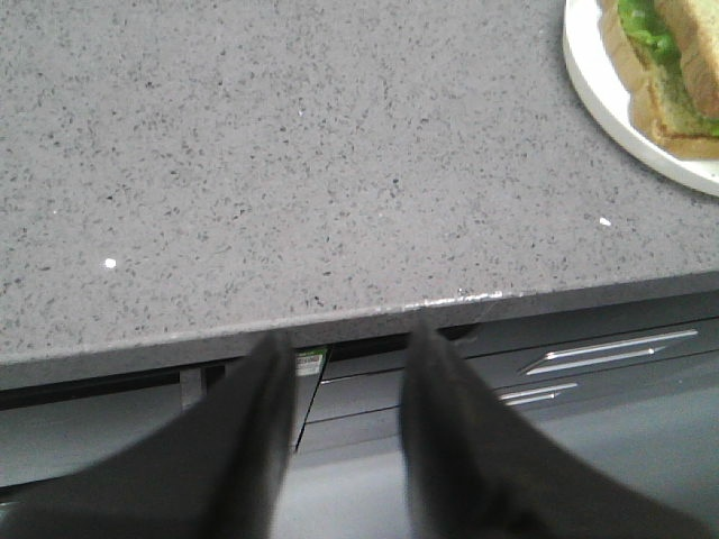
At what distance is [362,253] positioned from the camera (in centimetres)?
24.5

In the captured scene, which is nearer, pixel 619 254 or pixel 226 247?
pixel 226 247

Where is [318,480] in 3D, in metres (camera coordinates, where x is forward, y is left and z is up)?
(0.998, 0.076, -0.424)

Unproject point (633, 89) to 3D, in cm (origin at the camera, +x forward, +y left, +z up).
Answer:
(30.1, -14.7, 8.4)

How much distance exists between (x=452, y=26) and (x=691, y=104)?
131 millimetres

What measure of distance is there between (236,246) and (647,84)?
0.223m

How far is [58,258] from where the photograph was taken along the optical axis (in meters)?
0.225

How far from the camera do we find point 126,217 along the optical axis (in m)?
0.237

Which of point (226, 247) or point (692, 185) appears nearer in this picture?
point (226, 247)

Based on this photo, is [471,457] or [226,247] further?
[226,247]

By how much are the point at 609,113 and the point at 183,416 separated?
262 millimetres

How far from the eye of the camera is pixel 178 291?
0.740ft

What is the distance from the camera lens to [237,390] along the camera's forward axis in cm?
9.0

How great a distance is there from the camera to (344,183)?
25.9cm

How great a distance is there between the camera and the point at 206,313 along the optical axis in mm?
223

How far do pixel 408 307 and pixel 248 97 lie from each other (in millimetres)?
131

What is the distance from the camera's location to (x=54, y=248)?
227mm

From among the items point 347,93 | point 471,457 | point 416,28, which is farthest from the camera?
point 416,28

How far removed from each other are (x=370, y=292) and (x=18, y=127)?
0.572 ft

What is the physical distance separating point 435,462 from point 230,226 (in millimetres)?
172

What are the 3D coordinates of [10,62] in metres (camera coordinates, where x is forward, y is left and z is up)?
(0.265, 0.167, 0.087)

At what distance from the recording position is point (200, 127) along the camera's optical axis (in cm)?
26.2

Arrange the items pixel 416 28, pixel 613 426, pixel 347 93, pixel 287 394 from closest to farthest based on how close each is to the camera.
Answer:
pixel 287 394, pixel 347 93, pixel 416 28, pixel 613 426
